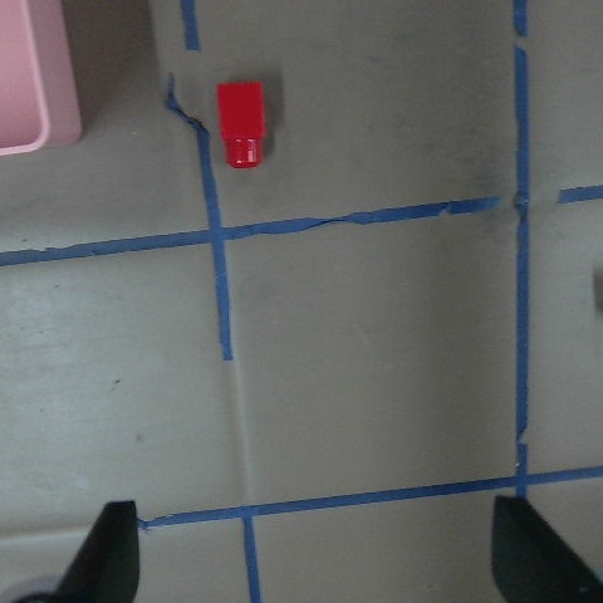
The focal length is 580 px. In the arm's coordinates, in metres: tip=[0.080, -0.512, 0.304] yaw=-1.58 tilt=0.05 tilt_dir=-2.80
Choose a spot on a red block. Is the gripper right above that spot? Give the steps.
Red block: pixel (243, 116)
Where the gripper would land: (277, 312)
Error right in the picture ≈ -0.021 m
Error up in the picture ≈ 0.147 m
Picture right, in the arm's axes = (cos(yaw), sin(yaw)) = (cos(-1.58), sin(-1.58)) = (-0.009, -1.000)
Picture up, in the arm's axes = (-sin(yaw), cos(yaw)) = (1.000, -0.009)
Move = error right × picture right + error up × picture up = -0.021 × (-0.009, -1.000) + 0.147 × (1.000, -0.009) = (0.147, 0.020) m
Target = tip + move = (0.080, -0.512) + (0.147, 0.020) = (0.227, -0.492) m
Distance to move = √(0.147² + 0.020²) = 0.148 m
Lined up (within 0.02 m)? 0.148 ≥ 0.02, so no
